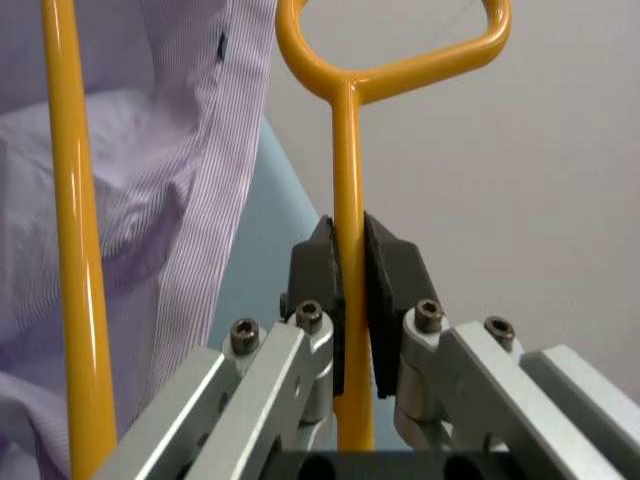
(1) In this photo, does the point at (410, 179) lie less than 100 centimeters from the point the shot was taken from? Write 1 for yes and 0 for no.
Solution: 1
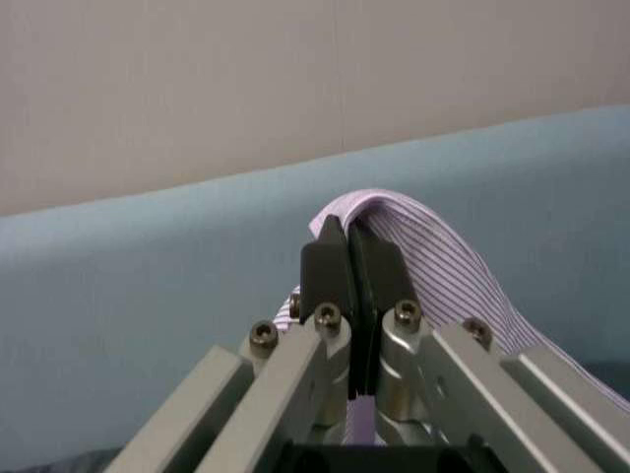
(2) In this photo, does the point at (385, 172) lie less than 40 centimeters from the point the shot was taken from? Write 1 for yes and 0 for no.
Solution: 0
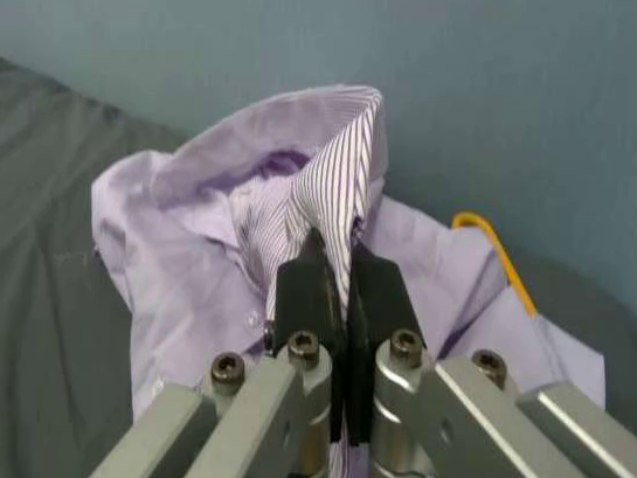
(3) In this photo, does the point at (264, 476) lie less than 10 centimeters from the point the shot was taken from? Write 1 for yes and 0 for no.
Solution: 1
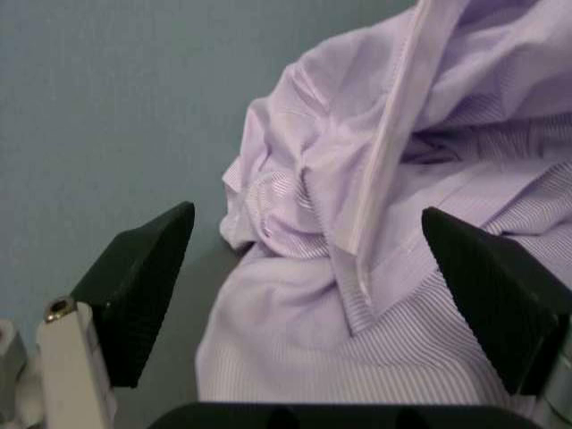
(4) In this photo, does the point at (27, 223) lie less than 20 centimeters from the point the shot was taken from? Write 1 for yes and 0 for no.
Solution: 0
